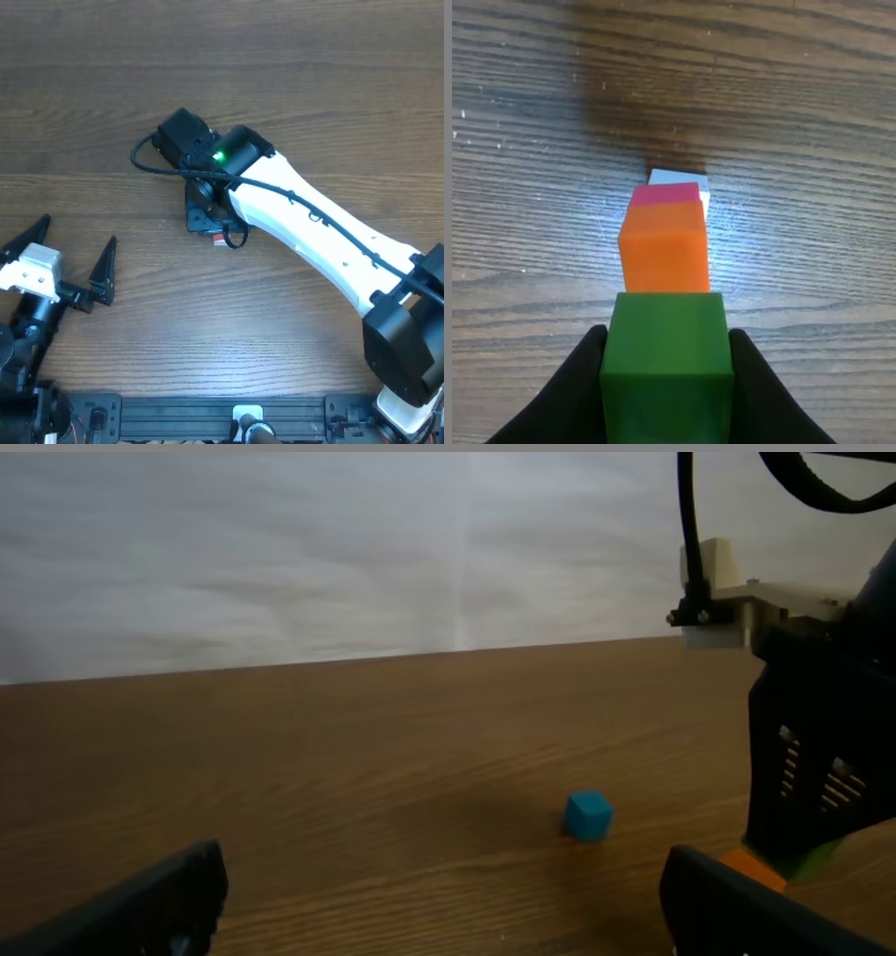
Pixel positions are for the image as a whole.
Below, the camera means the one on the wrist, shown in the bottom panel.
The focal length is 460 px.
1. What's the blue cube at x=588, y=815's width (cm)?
3.5 cm
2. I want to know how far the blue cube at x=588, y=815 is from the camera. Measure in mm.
350 mm
